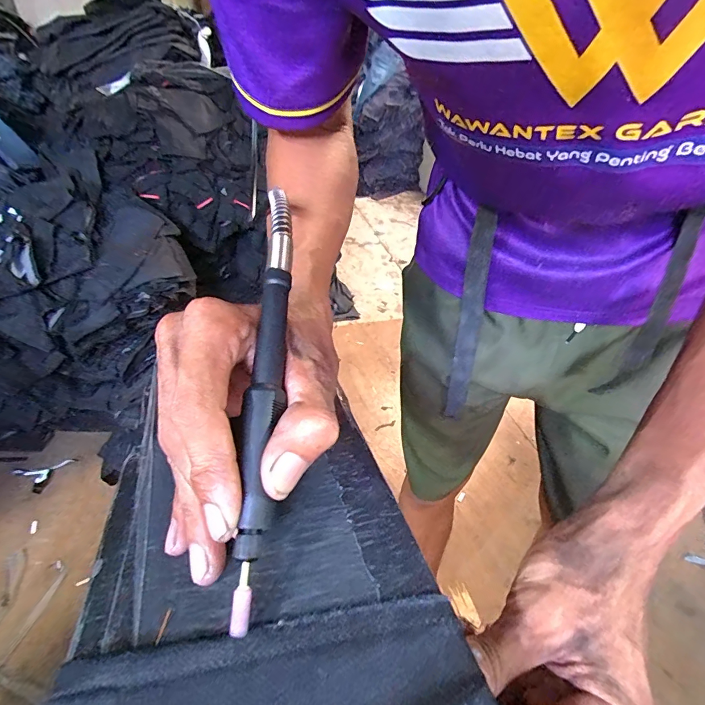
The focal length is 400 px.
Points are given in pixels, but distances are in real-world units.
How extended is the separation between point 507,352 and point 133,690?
0.429 metres

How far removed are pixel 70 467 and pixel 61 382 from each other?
1.016ft

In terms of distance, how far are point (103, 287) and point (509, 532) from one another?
142.0cm

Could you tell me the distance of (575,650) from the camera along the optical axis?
17.6 cm

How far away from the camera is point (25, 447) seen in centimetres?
139.6

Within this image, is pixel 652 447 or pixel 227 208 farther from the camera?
pixel 227 208

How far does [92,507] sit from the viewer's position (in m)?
1.265

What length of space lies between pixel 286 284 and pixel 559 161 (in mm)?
172

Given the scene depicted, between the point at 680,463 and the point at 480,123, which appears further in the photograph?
the point at 480,123

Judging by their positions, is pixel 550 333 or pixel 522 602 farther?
pixel 550 333

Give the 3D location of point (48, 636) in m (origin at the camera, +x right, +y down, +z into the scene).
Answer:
(-0.728, 0.680, 0.958)

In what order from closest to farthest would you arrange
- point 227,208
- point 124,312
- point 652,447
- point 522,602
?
point 522,602, point 652,447, point 124,312, point 227,208

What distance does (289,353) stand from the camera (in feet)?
0.636

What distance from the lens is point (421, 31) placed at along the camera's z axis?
192 millimetres

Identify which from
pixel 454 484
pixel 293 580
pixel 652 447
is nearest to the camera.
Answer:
pixel 293 580

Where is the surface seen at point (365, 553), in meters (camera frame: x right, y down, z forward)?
(0.006, 0.088, 0.175)

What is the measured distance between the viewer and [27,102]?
80.60 inches

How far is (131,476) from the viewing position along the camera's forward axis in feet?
0.711

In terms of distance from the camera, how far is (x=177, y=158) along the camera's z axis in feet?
4.919

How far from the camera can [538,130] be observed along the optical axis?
0.215m

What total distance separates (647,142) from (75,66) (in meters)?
2.665

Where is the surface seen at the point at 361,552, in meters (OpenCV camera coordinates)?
(0.004, 0.088, 0.175)

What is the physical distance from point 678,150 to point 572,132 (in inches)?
2.12
